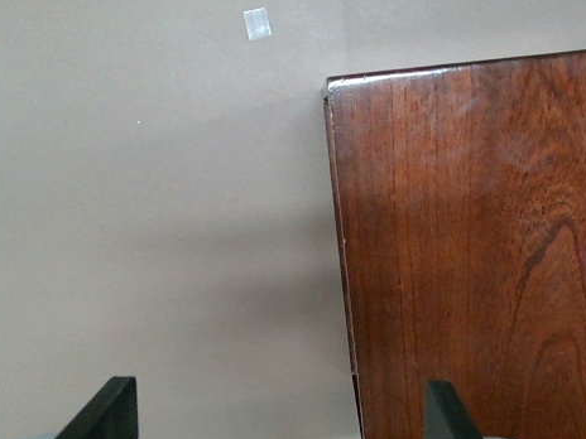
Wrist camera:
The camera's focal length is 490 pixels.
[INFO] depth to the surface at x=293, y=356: 59.2 centimeters
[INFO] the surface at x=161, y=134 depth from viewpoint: 53.8 centimeters
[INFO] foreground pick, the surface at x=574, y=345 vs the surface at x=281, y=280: the surface at x=574, y=345
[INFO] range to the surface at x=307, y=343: 58.8 centimeters
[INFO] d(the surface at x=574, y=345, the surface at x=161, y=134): 44.0 centimeters
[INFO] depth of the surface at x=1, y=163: 55.0 centimeters
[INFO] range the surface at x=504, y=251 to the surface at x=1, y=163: 52.4 centimeters
